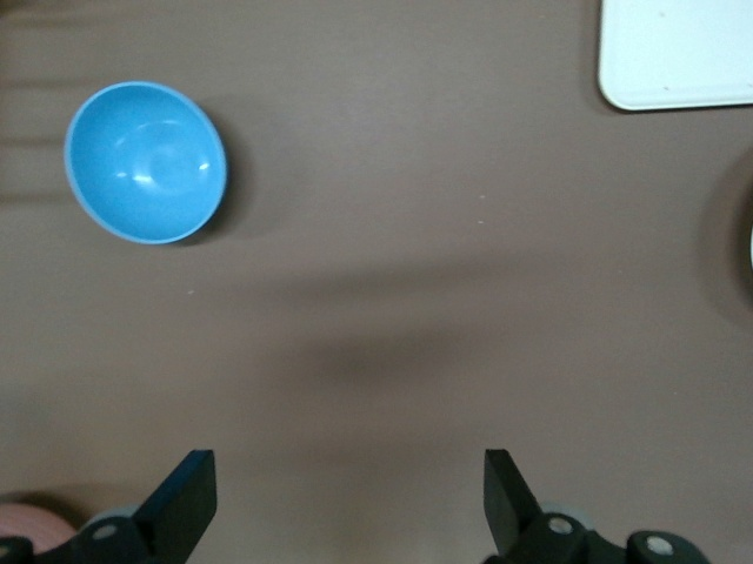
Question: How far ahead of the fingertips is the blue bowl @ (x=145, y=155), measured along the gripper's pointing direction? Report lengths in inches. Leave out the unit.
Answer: 10.7

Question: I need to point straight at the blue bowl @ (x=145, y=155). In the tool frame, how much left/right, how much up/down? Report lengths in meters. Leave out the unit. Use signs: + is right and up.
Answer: (-0.208, 0.161)

